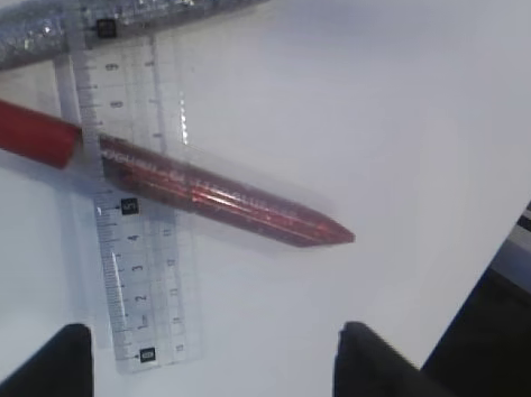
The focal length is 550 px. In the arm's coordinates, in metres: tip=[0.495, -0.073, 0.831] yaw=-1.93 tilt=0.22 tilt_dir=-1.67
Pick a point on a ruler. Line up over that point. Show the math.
Ruler: at (131, 247)
Where the gripper would land: (169, 251)
Error right in the picture ≈ -0.012 m
Error up in the picture ≈ 0.003 m
Picture right, in the arm's axes = (cos(yaw), sin(yaw)) = (cos(-1.93), sin(-1.93)) = (-0.352, -0.936)
Picture up, in the arm's axes = (-sin(yaw), cos(yaw)) = (0.936, -0.352)
Move = error right * picture right + error up * picture up = -0.012 * (-0.352, -0.936) + 0.003 * (0.936, -0.352) = (0.007, 0.010) m
Goal = tip + move = (0.495, -0.073) + (0.007, 0.010) = (0.502, -0.063) m
Length of the move = sqrt(0.007^2 + 0.010^2) = 0.012 m
Lined up to begin with (within 0.02 m)? 0.012 < 0.02, so yes
